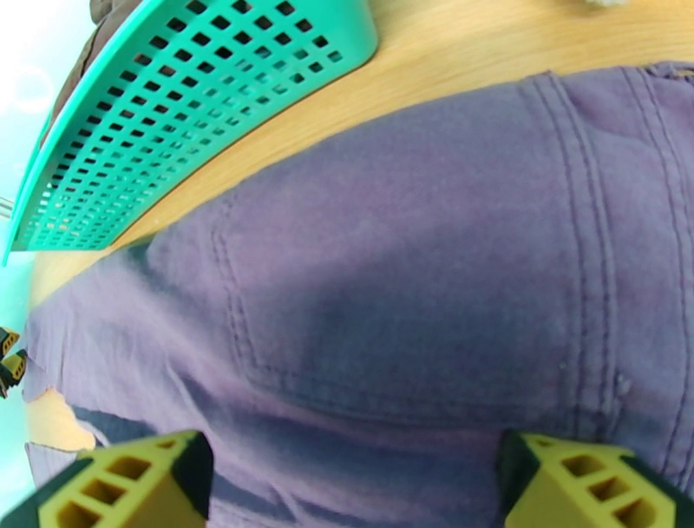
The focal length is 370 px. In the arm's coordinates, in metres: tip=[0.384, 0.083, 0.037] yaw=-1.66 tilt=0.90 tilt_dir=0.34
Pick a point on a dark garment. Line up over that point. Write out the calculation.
Dark garment: pixel (468, 268)
Spot straight below the gripper: (405, 439)
Error right in the image: about 0.027 m
Error up in the image: about 0.056 m
Image right, in the arm's axes = (cos(yaw), sin(yaw)) = (cos(-1.66), sin(-1.66)) = (-0.089, -0.996)
Image up, in the arm's axes = (-sin(yaw), cos(yaw)) = (0.996, -0.089)
Move = error right * image right + error up * image up = 0.027 * (-0.089, -0.996) + 0.056 * (0.996, -0.089) = (0.053, -0.032) m
Target = tip + move = (0.384, 0.083) + (0.053, -0.032) = (0.437, 0.051) m
Distance to move = sqrt(0.053^2 + (-0.032)^2) = 0.062 m
Already lined up (within 0.02 m)? 0.062 >= 0.02, so no
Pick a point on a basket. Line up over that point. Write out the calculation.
Basket: pixel (191, 74)
Spot straight below the gripper: (405, 439)
Error right in the image: about -0.057 m
Error up in the image: about 0.136 m
Image right, in the arm's axes = (cos(yaw), sin(yaw)) = (cos(-1.66), sin(-1.66)) = (-0.089, -0.996)
Image up, in the arm's axes = (-sin(yaw), cos(yaw)) = (0.996, -0.089)
Move = error right * image right + error up * image up = -0.057 * (-0.089, -0.996) + 0.136 * (0.996, -0.089) = (0.141, 0.045) m
Target = tip + move = (0.384, 0.083) + (0.141, 0.045) = (0.525, 0.128) m
Distance to move = sqrt(0.141^2 + 0.045^2) = 0.148 m
Already lined up (within 0.02 m)? 0.148 >= 0.02, so no
